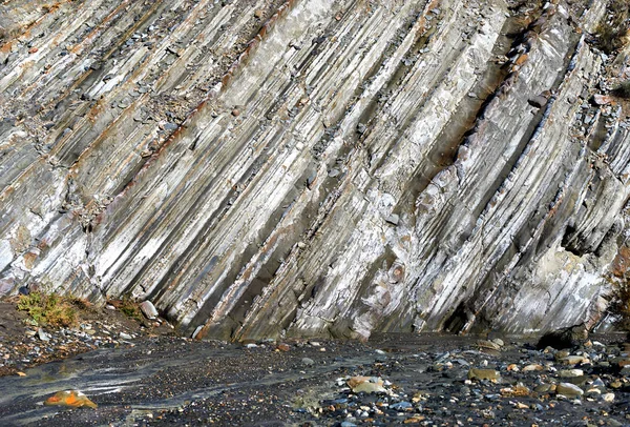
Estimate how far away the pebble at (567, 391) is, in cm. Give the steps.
Opposite edges: (556, 386), (583, 394)
True size ≈ 30.0 cm
Size in pixels = sqrt((583 - 556)^2 + (394 - 386)^2) = 28 px
Focal length ≈ 640 px
Depth = focal length * true size / size in pixels = 640 * 30.0 / 28 = 685.7 cm
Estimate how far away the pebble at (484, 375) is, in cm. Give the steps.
Opposite edges: (468, 373), (500, 375)
True size ≈ 37.9 cm
Size in pixels = sqrt((500 - 468)^2 + (375 - 373)^2) = 32 px
Depth = focal length * true size / size in pixels = 640 * 37.9 / 32 = 758.0 cm
